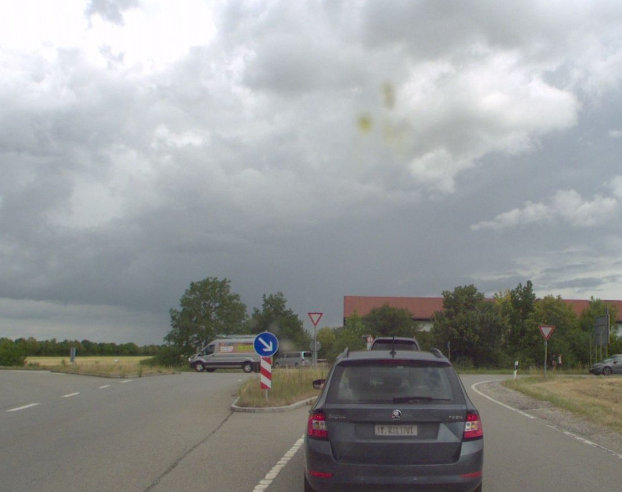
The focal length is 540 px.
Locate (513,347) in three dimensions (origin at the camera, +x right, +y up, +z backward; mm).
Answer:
(21667, -10525, -54935)

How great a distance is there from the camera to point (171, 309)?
174 ft

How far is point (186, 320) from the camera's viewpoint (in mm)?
50366

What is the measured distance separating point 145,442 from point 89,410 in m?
5.38

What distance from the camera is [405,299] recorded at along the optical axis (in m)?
78.5

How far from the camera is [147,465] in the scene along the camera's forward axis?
6740 millimetres

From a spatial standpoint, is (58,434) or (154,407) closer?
(58,434)

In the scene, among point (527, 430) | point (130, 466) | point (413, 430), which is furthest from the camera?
point (527, 430)

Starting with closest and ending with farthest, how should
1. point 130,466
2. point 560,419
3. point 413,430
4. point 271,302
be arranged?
1. point 413,430
2. point 130,466
3. point 560,419
4. point 271,302

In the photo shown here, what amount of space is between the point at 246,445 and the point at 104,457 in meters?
1.91

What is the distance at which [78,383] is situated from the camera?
2255 cm

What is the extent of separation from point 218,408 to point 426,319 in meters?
57.0

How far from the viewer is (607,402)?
49.1 feet

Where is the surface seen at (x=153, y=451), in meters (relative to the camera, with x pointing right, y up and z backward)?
(-2.21, -2.88, -7.67)

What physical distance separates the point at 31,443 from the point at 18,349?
159 feet

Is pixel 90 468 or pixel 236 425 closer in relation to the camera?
pixel 90 468

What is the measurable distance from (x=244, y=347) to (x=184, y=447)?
3153cm

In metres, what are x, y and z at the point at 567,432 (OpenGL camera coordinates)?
(4.66, -3.28, -9.00)

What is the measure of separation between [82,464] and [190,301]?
44099 mm

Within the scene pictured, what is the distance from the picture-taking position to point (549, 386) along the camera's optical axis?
21096mm

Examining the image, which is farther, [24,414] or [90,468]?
[24,414]

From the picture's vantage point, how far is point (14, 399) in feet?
53.8

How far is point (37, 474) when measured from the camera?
6.55 m
